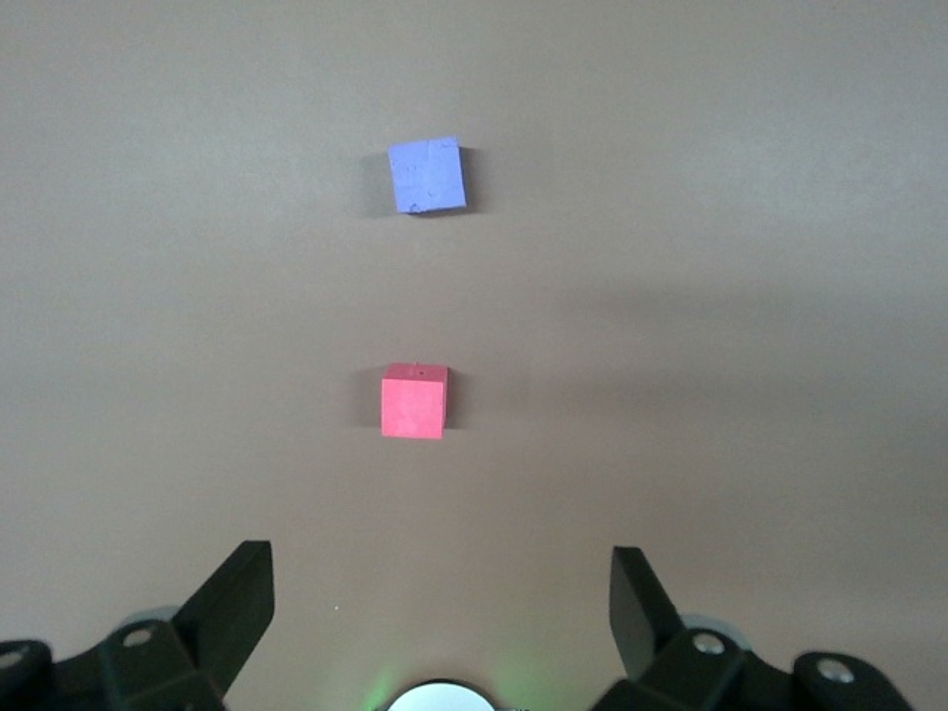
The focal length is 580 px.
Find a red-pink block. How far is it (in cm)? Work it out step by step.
Pixel: (412, 388)
Edge pixels: (411, 437), (415, 365)
Span in the image = √((415 − 411)² + (437 − 365)²) = 72 px
Real span ≈ 7.4 cm
Depth = focal length × real span ÷ span in the image = 580 × 7.4 ÷ 72 = 59.6 cm
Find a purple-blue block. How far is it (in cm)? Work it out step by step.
Pixel: (425, 166)
Edge pixels: (422, 140), (433, 211)
Span in the image = √((433 − 422)² + (211 − 140)²) = 72 px
Real span ≈ 6.1 cm
Depth = focal length × real span ÷ span in the image = 580 × 6.1 ÷ 72 = 49.1 cm
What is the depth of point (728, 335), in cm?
60.0
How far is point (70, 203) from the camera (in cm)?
57.0
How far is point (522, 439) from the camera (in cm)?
62.7
